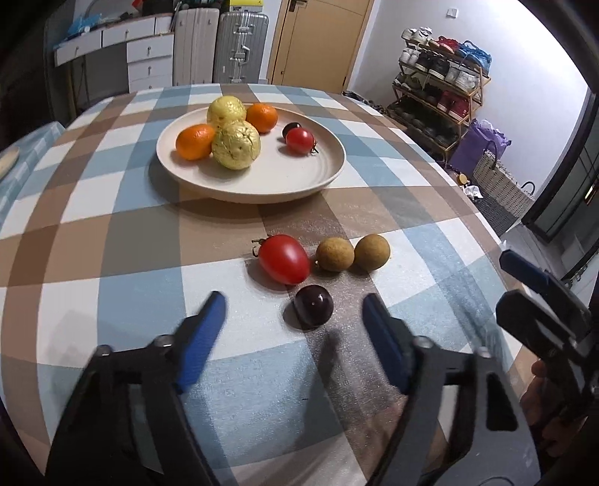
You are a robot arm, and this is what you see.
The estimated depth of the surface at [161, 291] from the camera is 14.6 centimeters.
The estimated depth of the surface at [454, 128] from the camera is 142.7 centimeters.
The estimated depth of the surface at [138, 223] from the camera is 17.9 centimeters.
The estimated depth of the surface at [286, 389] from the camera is 12.2 centimeters.
